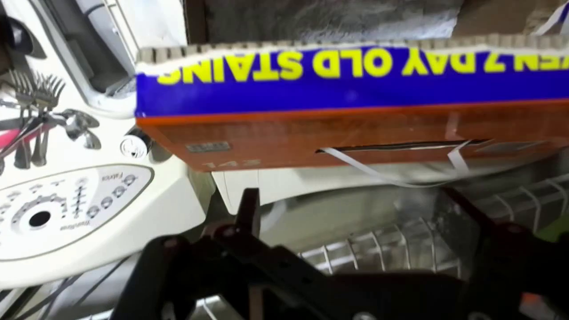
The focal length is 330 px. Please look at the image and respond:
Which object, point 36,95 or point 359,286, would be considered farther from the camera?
point 36,95

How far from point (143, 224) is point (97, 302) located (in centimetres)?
45.9

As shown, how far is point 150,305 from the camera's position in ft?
0.271

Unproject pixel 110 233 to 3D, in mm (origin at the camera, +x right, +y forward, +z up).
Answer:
(-250, 464, -101)

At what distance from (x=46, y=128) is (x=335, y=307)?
1.877ft

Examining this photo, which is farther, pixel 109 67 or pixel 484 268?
pixel 109 67

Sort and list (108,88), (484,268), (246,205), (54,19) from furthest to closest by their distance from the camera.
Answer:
1. (108,88)
2. (54,19)
3. (246,205)
4. (484,268)

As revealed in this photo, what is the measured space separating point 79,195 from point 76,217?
0.037 meters

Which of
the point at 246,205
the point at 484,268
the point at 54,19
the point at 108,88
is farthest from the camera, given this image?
the point at 108,88

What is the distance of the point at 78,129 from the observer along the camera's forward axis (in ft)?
1.652

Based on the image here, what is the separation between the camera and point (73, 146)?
0.516m

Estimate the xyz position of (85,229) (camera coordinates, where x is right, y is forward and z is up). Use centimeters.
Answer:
(-28.8, 46.7, -9.5)

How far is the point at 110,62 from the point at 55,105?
0.102m

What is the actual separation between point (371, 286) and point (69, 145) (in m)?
0.562

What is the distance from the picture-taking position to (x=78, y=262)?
459mm

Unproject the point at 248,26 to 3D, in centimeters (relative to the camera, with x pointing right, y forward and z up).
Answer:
(-5.7, 48.6, 20.3)

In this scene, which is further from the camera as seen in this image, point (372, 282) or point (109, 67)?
point (109, 67)

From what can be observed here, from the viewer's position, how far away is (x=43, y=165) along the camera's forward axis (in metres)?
0.523

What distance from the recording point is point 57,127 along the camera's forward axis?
498 millimetres

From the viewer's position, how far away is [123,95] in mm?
504

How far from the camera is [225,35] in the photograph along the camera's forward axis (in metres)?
0.492

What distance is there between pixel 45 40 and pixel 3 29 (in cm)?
4.9

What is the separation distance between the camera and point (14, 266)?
0.455m
